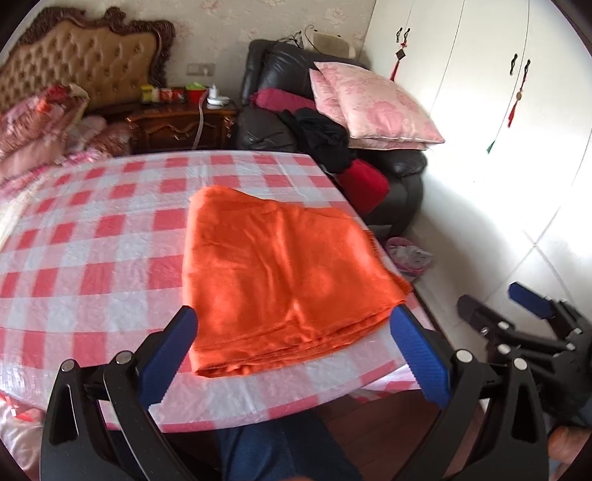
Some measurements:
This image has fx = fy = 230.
- How far does the camera sit from the point at column 406, row 145? Roughly is fine. Say it as you would aloud.
- Nine hundred seventy-nine millimetres.
- What's the spatial distance between the point at column 116, row 156 and the point at column 258, row 116? Roughly is fine. Say it as you would aloud.
- Six hundred eighty-six millimetres.
- What is the distance between the camera and the point at column 405, row 196? Roughly is fine. Say it as you would aloud.
- One thousand twenty-two millimetres.
- Tell me the distance from the viewpoint to the point at column 137, row 164. Roughly is fine. Say it as you would aloud.
- Four hundred sixty-three millimetres.
- The point at column 116, row 156 is how far from the camera? Roughly is fine. Say it as you would aloud.
- Seven hundred ninety-two millimetres.
- How much distance separates the camera from the point at column 258, row 116? Roughly is fine. Say it as you would aloud.
- Nine hundred thirteen millimetres.
